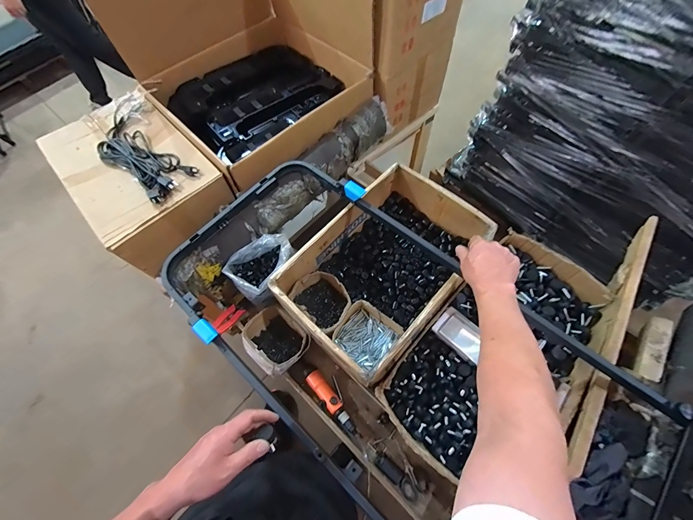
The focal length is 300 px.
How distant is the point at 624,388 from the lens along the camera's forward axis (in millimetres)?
633

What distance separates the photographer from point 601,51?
925mm

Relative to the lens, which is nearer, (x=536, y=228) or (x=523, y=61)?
(x=523, y=61)

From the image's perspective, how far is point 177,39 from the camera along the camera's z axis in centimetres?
107.2

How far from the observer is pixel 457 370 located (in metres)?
0.736

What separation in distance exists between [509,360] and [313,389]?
569 millimetres

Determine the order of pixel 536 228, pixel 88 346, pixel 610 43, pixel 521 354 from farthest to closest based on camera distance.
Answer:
pixel 88 346 > pixel 536 228 > pixel 610 43 > pixel 521 354

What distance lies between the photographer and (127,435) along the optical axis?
1.585 m

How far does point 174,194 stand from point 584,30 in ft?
4.337

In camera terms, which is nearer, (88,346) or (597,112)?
(597,112)

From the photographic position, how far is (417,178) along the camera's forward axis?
86.9 centimetres

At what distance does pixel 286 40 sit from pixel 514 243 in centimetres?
113.2

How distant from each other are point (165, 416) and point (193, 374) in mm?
241

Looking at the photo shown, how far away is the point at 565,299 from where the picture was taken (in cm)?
78.3

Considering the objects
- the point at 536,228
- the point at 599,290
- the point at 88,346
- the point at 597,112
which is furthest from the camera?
the point at 88,346

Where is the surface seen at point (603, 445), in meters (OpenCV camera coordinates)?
(0.483, 0.350, 0.561)

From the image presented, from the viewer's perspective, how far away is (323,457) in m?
0.532

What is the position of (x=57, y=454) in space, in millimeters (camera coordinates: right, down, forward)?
(-1442, 974, 1489)

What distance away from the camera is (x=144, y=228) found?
759 mm

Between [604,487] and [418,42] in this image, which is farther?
[418,42]

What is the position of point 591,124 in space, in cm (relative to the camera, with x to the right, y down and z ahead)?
(86.5, -47.8, 105.6)

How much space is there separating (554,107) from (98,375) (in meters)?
2.531

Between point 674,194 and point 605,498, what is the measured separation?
3.378ft
